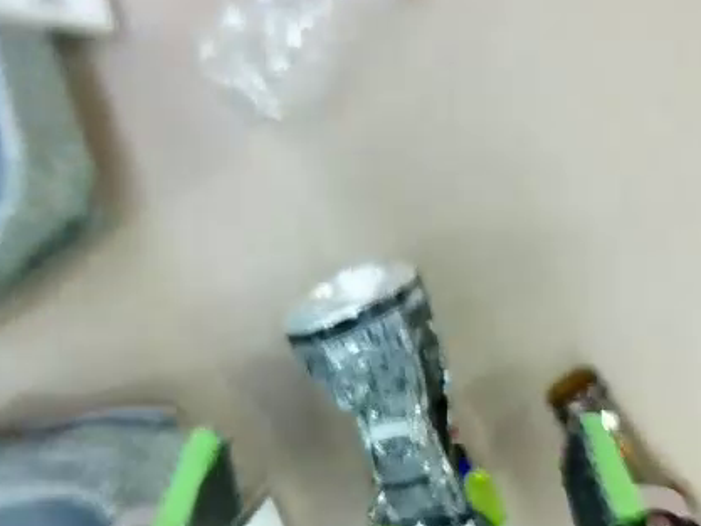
For this image, determine the depth of the spot at [200, 484].
=> 117 mm
Estimate how far the spot at [268, 170] lies from the spot at [94, 389] in the physical scene.
=> 133 mm
Check whether the distance from the camera to the spot at [496, 73] is below 640 mm.
=> yes
Find the distance between the spot at [100, 147] and the camera.
=> 261 mm
Estimate how far from the lens the spot at [94, 389] is.
=> 274 mm
Distance, the spot at [363, 175] to the spot at [200, 484]?
=> 174 mm
Distance of the spot at [363, 175] from camera < 380 mm?
=> yes
The spot at [614, 200] — depth?
=> 270 mm
